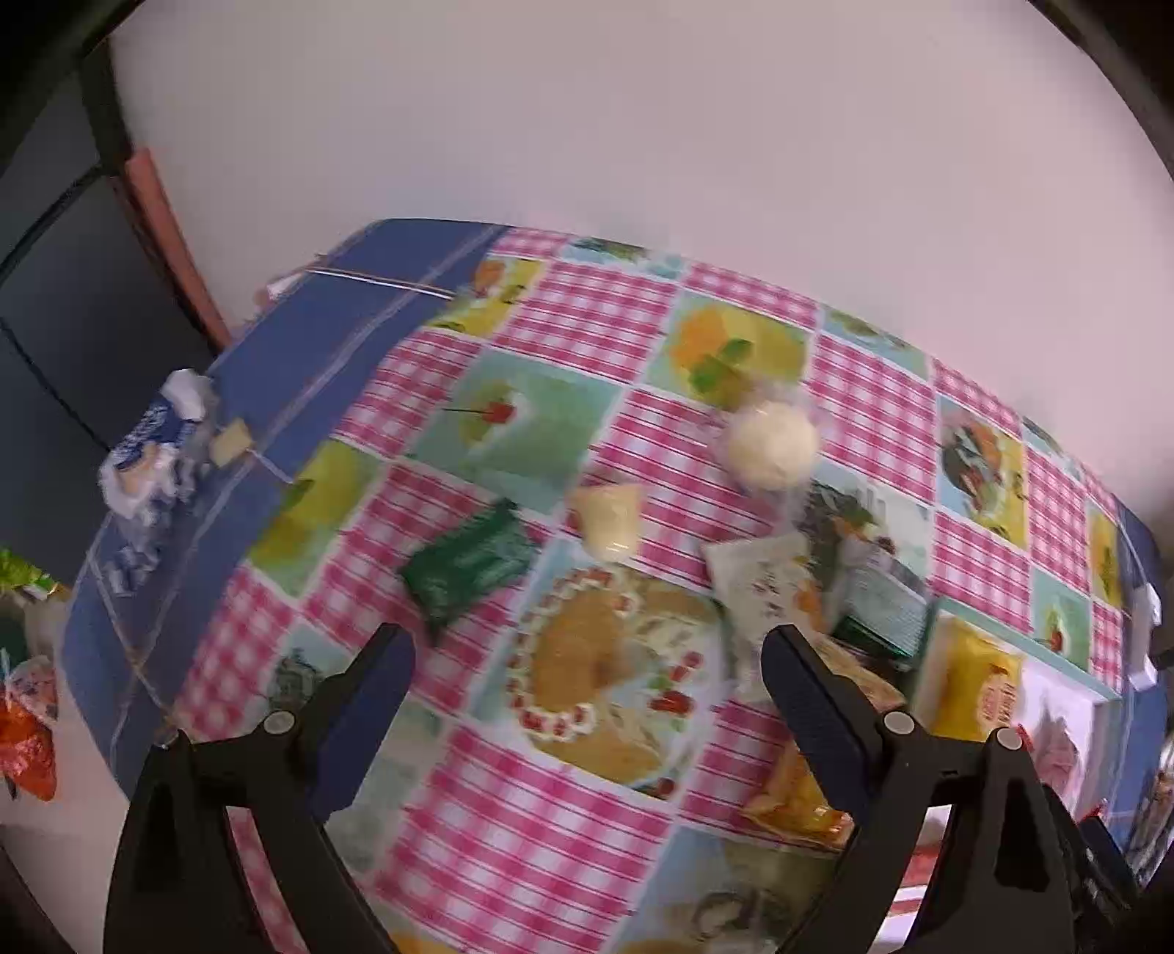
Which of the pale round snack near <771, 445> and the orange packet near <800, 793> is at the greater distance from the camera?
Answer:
the pale round snack
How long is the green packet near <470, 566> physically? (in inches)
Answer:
2.8 inches
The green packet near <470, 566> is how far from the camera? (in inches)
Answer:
8.9 inches
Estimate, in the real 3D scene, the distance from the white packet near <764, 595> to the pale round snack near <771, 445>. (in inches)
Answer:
3.4 inches
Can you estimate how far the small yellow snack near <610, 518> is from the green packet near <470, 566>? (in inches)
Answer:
3.0 inches
